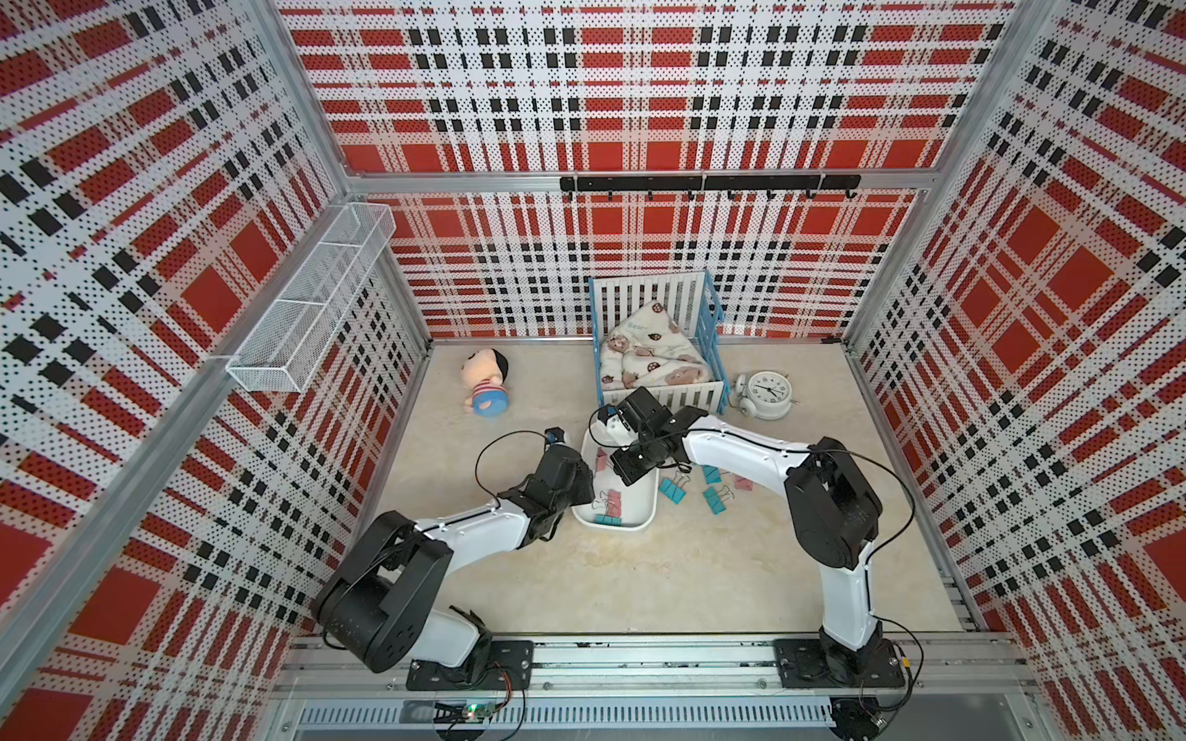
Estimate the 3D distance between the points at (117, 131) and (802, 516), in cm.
89.7
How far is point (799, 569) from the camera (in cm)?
86.1
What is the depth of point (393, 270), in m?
1.077
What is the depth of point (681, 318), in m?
1.196
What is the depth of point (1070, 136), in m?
0.672
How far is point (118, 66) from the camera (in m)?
0.518
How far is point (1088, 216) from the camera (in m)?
0.647
